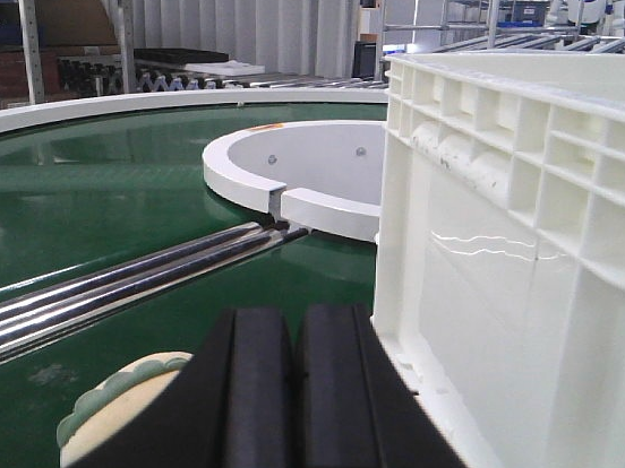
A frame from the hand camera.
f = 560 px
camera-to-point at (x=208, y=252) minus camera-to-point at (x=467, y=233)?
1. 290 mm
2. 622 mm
1
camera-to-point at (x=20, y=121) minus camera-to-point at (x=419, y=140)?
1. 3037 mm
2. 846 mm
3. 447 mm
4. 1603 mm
2
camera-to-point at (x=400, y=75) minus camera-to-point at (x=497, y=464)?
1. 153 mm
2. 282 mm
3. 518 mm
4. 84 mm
4
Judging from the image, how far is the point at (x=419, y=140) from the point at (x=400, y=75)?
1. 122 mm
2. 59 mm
2
